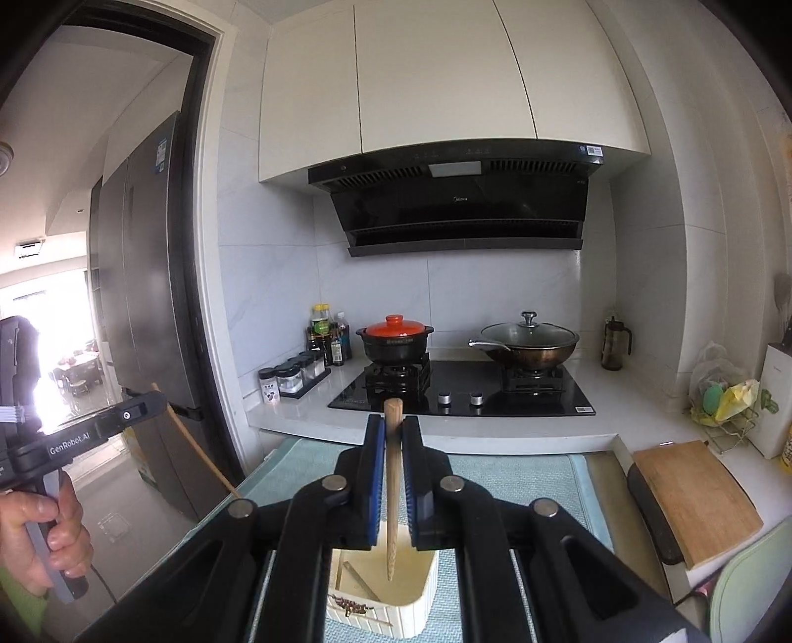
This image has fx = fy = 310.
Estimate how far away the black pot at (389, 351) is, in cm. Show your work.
Actual size ≈ 19.8 cm
Opposite edges: (364, 347), (426, 345)
Apparent size = sqrt((426 - 364)^2 + (347 - 345)^2) = 62 px
Depth = focal length * actual size / apparent size = 310 * 19.8 / 62 = 99.0 cm
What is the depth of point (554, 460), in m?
0.591
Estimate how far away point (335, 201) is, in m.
0.981
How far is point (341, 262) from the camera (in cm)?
126.0
